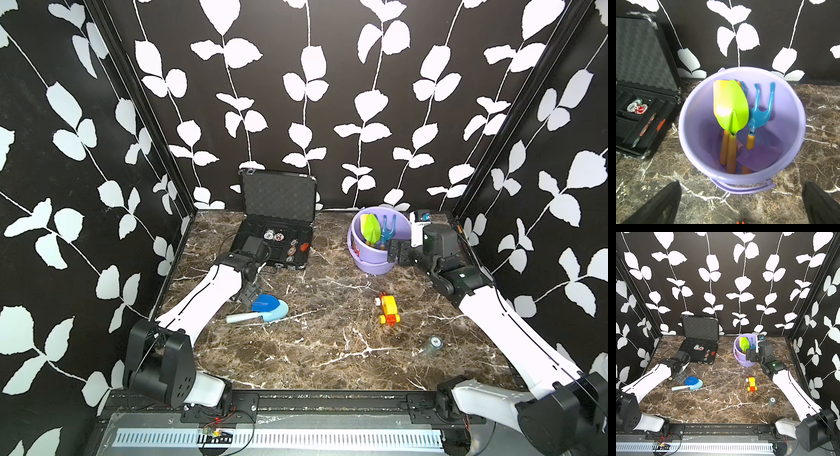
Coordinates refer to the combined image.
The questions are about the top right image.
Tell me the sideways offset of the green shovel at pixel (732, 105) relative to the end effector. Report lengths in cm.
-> 1.7 cm left
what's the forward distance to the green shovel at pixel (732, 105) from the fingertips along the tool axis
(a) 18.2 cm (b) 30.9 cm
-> a
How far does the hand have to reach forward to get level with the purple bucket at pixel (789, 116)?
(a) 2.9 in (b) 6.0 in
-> b
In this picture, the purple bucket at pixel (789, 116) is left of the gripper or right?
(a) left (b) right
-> b
